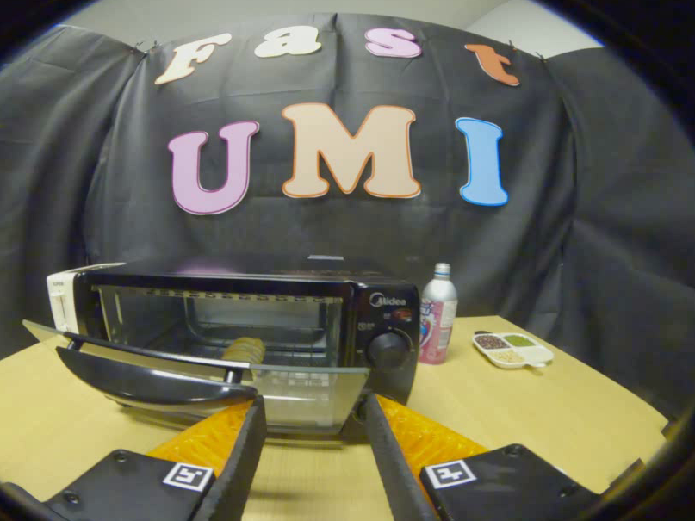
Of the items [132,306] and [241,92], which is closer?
[132,306]

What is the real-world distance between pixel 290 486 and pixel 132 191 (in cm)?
92.0

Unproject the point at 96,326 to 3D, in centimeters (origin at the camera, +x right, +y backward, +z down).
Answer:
(-25.9, -19.9, 7.1)

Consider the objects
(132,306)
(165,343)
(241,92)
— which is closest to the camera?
(132,306)

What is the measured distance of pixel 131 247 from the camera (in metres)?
0.68

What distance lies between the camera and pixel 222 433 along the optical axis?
0.09 metres

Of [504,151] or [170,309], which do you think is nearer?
[170,309]

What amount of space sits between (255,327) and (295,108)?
2.108 feet

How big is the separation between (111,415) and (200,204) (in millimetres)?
627

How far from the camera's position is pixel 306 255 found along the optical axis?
2.314 feet

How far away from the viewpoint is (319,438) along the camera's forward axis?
24.8 cm

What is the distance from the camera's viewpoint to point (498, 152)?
2.251ft

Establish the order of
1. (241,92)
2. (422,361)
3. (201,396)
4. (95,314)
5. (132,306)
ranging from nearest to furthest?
(201,396) → (95,314) → (132,306) → (422,361) → (241,92)

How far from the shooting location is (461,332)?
23.38 inches

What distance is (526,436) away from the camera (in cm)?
22.9

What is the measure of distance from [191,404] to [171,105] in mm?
979

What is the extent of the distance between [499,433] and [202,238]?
2.605 feet

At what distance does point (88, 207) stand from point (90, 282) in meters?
0.78

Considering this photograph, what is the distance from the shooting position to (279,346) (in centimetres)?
40.3

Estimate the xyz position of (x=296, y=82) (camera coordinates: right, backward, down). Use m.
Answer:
(-0.128, -0.652, -0.601)

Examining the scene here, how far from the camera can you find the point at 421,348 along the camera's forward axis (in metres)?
0.46

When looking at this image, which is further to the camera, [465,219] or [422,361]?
[465,219]

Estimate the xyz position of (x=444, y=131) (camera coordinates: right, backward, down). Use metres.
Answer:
(0.276, -0.678, -0.417)
